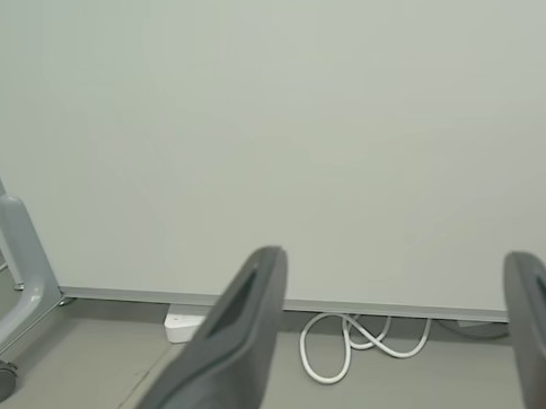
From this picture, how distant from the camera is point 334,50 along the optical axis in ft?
2.109

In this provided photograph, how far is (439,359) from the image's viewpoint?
773 mm

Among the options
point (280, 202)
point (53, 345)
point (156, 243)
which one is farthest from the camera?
point (53, 345)

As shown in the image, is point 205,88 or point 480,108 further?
point 205,88

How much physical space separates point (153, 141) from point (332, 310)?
0.339 meters

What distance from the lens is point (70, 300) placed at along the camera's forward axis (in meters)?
1.081

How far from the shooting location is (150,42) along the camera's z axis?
72.2cm

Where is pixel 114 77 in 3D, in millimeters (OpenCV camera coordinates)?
(-193, -159, 763)

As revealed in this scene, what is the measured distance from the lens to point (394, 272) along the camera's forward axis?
75.3cm

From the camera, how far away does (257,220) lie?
791 mm

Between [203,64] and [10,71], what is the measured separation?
0.905ft

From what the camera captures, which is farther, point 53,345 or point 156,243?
point 53,345

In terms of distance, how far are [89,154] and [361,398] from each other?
50.3 centimetres

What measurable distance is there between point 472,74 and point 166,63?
37.1 centimetres

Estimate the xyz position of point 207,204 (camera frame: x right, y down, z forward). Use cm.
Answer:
(-8.8, 0.1, 80.8)

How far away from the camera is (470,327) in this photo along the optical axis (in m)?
0.816

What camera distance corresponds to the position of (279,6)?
0.644 m

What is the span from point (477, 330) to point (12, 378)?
2.272ft

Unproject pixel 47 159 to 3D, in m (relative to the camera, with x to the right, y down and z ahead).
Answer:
(-0.310, -0.062, 0.868)

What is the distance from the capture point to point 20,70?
31.93 inches

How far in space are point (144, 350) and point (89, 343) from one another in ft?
0.338

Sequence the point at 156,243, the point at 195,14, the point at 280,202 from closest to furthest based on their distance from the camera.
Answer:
the point at 195,14 → the point at 280,202 → the point at 156,243

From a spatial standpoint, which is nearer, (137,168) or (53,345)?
(137,168)
